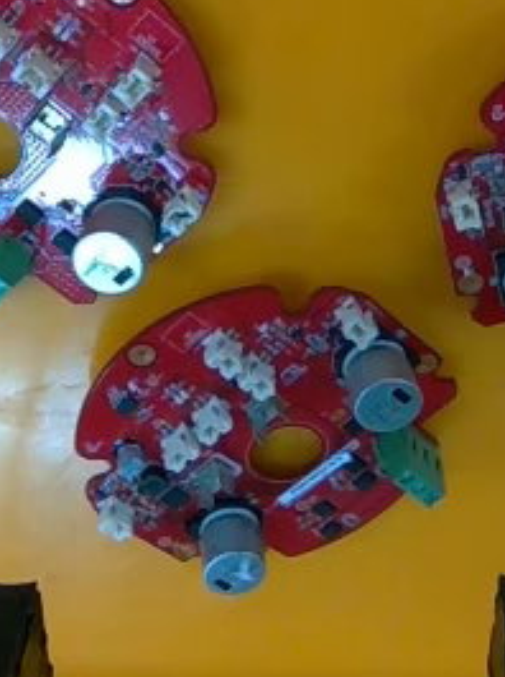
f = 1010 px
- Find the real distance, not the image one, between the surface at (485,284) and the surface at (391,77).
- approximately 5.6cm
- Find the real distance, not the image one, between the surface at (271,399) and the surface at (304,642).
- approximately 9.8cm
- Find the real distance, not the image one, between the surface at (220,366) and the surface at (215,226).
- approximately 3.2cm
